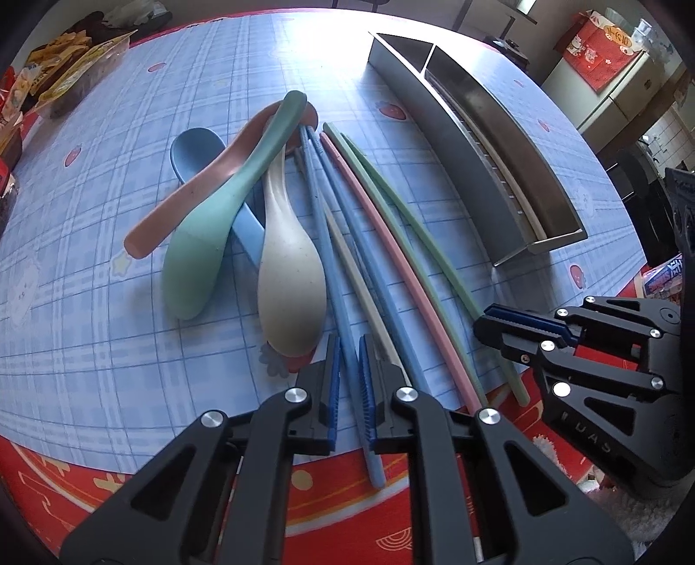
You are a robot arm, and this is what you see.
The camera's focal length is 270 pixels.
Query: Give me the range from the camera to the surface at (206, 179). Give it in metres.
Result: The camera is 0.121m from the surface at (206, 179).
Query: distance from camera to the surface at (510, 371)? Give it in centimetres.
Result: It's 13.9cm away.
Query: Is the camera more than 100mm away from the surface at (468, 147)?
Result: Yep
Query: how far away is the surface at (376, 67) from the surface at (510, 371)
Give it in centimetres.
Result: Best guess: 31.1cm.
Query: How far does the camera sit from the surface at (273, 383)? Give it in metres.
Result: Maybe 0.118m.
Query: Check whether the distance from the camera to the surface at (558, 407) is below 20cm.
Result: Yep
